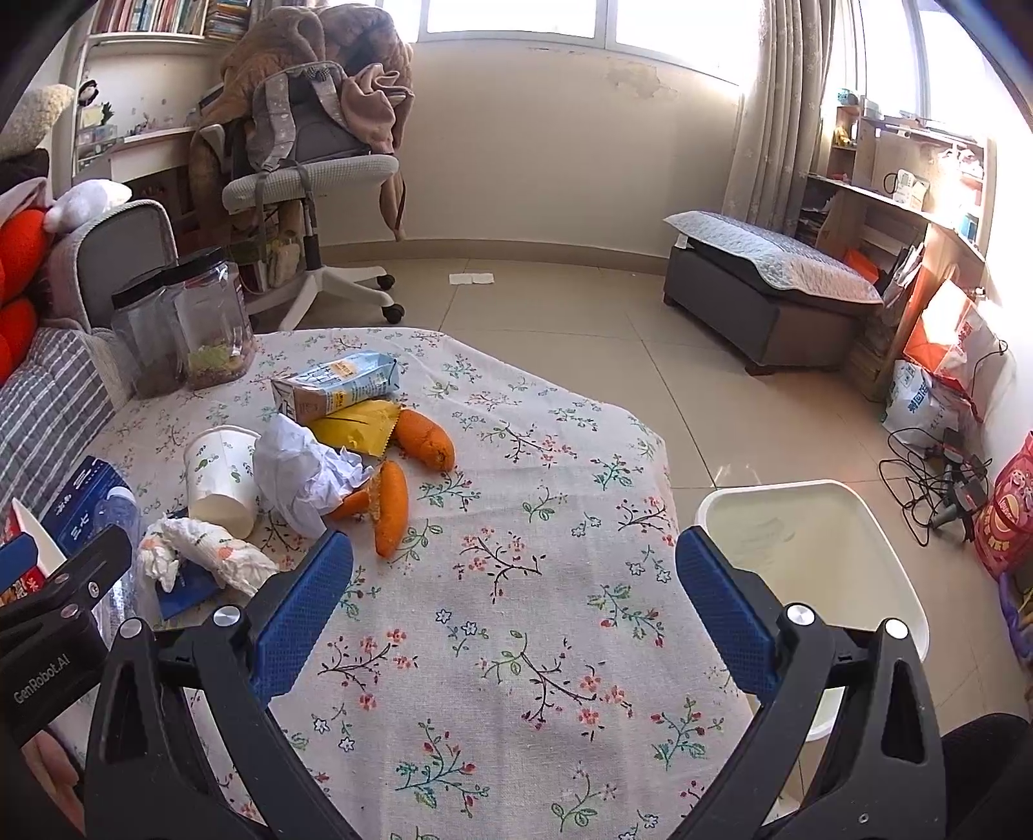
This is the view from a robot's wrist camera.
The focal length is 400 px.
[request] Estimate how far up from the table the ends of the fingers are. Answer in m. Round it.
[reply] Approximately 0.11 metres
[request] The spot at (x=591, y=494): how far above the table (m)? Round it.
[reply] Approximately 0.00 metres
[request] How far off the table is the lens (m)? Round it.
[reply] Approximately 0.22 metres
